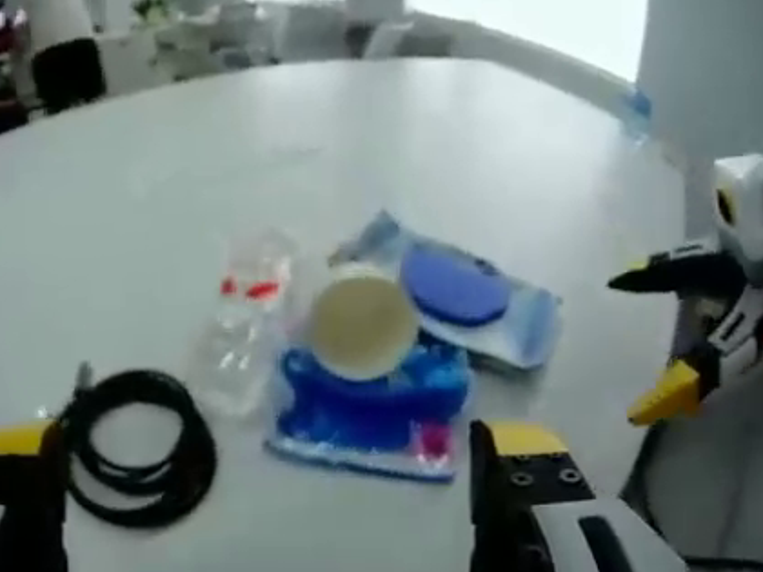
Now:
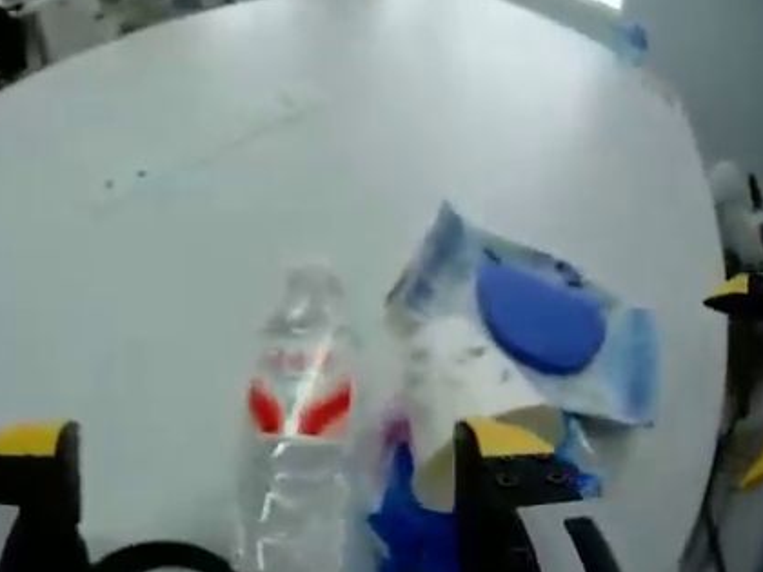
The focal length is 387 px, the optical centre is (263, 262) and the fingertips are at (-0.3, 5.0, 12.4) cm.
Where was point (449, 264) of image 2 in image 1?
[379, 249]
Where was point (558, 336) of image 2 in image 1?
[463, 301]
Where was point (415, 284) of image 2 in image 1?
[351, 256]
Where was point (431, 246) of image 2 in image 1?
[366, 236]
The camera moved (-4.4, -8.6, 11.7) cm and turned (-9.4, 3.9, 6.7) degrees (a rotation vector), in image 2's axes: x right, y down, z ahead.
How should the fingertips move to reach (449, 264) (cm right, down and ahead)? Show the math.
In image 1: (379, 249)
Lens distortion: too large to triangulate
Depth by eye ≈ 24.9 cm
Right of the camera ≈ 13.0 cm
Down from the camera ≈ 0.1 cm
From the fingertips = (right, down, depth) - fingertips = (13.0, 0.1, 24.9) - (-0.3, 5.0, 12.4) = (13.3, -4.9, 12.5) cm
Between the fingers? no
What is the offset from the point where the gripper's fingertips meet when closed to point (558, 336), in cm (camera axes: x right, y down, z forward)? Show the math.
In image 1: (463, 301)
Lens distortion: too large to triangulate
Depth by eye ≈ 19.8 cm
Right of the camera ≈ 19.6 cm
Down from the camera ≈ 4.9 cm
From the fingertips = (right, down, depth) - fingertips = (19.6, 4.9, 19.8) - (-0.3, 5.0, 12.4) = (19.9, -0.1, 7.4) cm
Between the fingers? no
